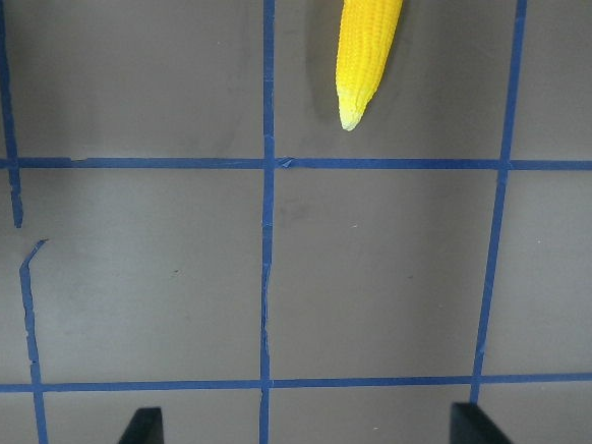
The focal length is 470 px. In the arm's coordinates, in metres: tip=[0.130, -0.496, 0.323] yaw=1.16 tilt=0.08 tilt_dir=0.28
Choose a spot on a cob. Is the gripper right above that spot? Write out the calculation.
Cob: pixel (369, 20)
Spot straight below the gripper: (264, 245)
Gap right in the image ≈ 0.091 m
Gap up in the image ≈ 0.201 m
Image right, in the arm's axes = (cos(yaw), sin(yaw)) = (cos(1.16), sin(1.16)) = (0.399, 0.917)
Image up, in the arm's axes = (-sin(yaw), cos(yaw)) = (-0.917, 0.399)
Move = gap right × image right + gap up × image up = 0.091 × (0.399, 0.917) + 0.201 × (-0.917, 0.399) = (-0.148, 0.164) m
Goal = tip + move = (0.130, -0.496) + (-0.148, 0.164) = (-0.018, -0.332) m
Distance to move = √((-0.148)² + 0.164²) = 0.221 m
Lined up (within 0.02 m)? 0.221 ≥ 0.02, so no
